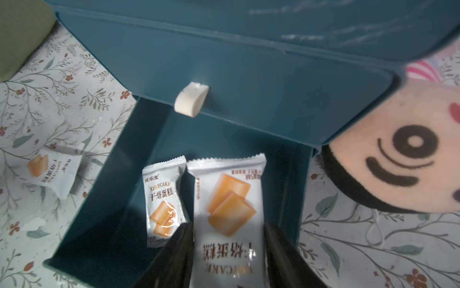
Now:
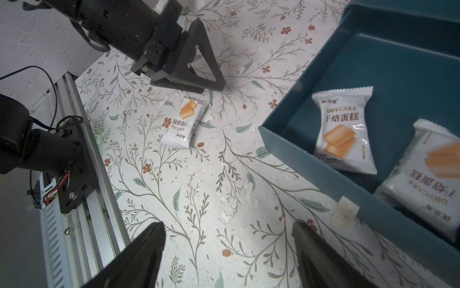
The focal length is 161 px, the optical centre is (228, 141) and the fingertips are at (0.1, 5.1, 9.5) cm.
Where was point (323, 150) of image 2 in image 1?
[153, 232]
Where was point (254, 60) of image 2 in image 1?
[93, 133]
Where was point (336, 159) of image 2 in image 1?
[163, 239]
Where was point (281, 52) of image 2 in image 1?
[121, 120]
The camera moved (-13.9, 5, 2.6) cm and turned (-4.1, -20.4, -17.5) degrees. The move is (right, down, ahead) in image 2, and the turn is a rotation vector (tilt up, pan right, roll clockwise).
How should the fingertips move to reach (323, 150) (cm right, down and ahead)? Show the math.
Same point in image 1: (153, 232)
Lens distortion: small
Corrected for the turn = (153, 232) rotated by (4.1, 20.4, 17.5) degrees = (197, 194)
Parallax in x = 197 - 323 = -126 px
Pixels from centre = 197 - 228 = -31 px
Depth = (focal length * move right - pixels from centre * move ahead) / parallax = (161 * (-13.9) - (-31) * 2.6) / (-126) = (-2237.9 - (-80.6)) / (-126) = -2157.3 / (-126) = 17.1 cm
Right of the camera = (x - centre x) * depth / focal length = (323 - 228) * 17.1 / 161 = 10.1 cm
Down from the camera = (y - centre y) * depth / focal length = (150 - 141) * 17.1 / 161 = 1.0 cm
From the fingertips = (right, down, depth) - fingertips = (10.1, 1.0, 17.1) - (0.1, 5.1, 9.5) = (10.0, -4.1, 7.6) cm
Would closing now pinch that exact spot? no
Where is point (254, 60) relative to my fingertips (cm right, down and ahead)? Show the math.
Same point in image 1: (93, 133)
Lens distortion: small
Corrected for the turn = (93, 133) rotated by (4.1, 20.4, 17.5) degrees = (177, 98)
Parallax in x = 177 - 254 = -77 px
Pixels from centre = 177 - 228 = -51 px
Depth = (focal length * move right - pixels from centre * move ahead) / parallax = (161 * (-13.9) - (-51) * 2.6) / (-77) = (-2237.9 - (-132.6)) / (-77) = -2105.3 / (-77) = 27.3 cm
Right of the camera: about 4.4 cm
Down from the camera: about -12.8 cm
From the fingertips = (right, down, depth) - fingertips = (4.4, -12.8, 27.3) - (0.1, 5.1, 9.5) = (4.3, -17.9, 17.8) cm
Would closing now pinch that exact spot? no
